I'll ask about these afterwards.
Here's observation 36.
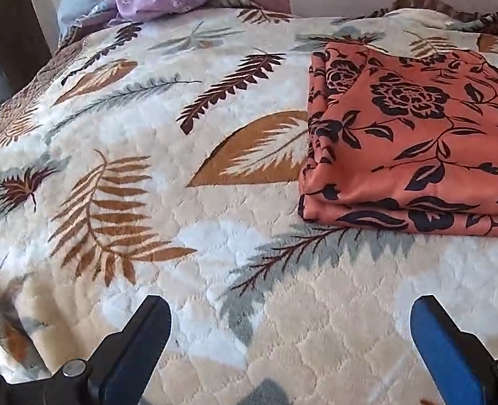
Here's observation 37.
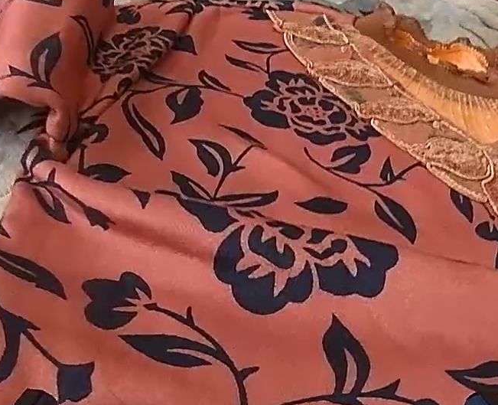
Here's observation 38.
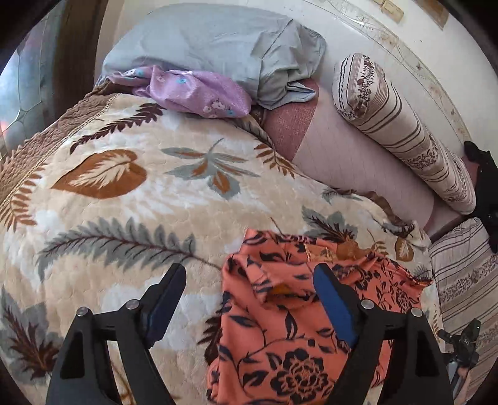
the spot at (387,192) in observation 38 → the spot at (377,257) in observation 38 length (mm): 259
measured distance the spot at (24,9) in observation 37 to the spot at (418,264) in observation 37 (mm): 213
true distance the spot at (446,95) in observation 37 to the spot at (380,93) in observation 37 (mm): 56
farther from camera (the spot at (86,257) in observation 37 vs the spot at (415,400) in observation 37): spot at (86,257) in observation 37
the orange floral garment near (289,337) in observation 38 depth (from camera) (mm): 181
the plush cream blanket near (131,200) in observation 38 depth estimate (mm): 226
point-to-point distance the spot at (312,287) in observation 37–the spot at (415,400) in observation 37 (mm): 52
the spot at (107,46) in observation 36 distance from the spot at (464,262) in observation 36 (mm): 752
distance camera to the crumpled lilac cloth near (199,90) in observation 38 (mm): 302
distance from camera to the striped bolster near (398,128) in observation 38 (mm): 298
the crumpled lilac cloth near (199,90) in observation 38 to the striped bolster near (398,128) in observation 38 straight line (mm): 435
